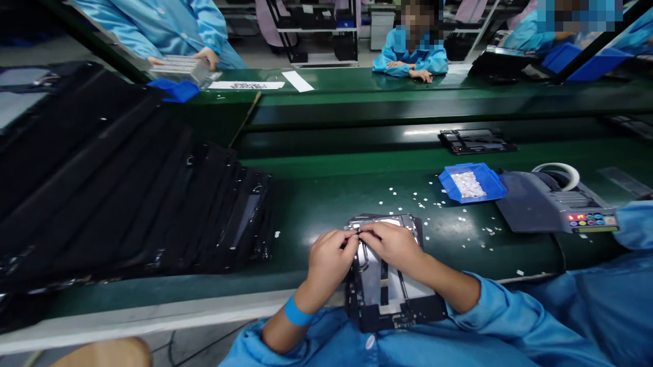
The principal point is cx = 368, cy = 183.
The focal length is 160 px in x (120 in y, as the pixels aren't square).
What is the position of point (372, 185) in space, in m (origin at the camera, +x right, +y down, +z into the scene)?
(0.012, 0.009, 0.482)

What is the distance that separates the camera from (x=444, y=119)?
1.012 metres

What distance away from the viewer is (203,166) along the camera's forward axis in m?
0.253

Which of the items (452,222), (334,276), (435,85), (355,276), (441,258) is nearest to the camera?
(334,276)

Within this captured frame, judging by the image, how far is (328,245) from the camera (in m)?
0.274

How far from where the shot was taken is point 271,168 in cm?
44.9

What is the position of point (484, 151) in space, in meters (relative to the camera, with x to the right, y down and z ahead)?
(0.415, -0.150, 0.582)

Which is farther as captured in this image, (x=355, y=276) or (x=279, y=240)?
(x=279, y=240)

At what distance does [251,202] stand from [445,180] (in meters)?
0.484

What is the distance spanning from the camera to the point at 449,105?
0.961 m

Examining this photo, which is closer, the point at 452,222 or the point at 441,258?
the point at 441,258

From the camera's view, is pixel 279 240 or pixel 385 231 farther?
pixel 279 240

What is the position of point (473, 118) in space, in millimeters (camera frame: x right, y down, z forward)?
(709, -578, 1091)

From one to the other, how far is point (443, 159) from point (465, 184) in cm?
14.1

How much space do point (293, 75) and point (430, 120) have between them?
0.835m

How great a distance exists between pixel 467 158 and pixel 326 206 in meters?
0.514

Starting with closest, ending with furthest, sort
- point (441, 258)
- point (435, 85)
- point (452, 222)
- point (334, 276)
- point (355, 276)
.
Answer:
point (334, 276) → point (355, 276) → point (441, 258) → point (452, 222) → point (435, 85)

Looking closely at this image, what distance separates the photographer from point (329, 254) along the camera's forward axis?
0.873ft

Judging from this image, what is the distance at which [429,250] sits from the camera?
381 mm

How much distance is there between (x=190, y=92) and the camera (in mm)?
688

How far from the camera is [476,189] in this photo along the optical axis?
475 mm

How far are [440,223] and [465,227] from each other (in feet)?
0.216

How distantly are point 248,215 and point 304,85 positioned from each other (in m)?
0.900
